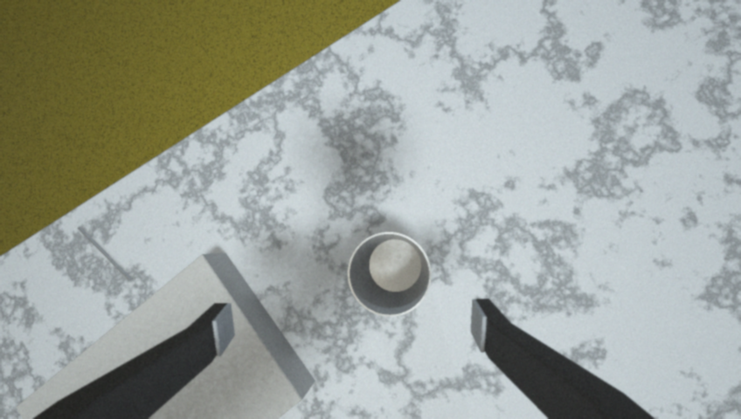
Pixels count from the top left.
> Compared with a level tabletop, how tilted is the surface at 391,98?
~0°
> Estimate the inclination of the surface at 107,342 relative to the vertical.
~90°
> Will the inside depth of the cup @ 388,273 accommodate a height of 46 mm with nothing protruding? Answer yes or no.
yes
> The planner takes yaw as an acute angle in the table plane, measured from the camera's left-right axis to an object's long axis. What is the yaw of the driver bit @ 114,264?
~40°
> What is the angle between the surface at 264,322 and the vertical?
~0°
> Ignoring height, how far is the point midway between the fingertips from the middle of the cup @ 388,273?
~15 mm
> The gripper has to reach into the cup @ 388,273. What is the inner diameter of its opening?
~53 mm
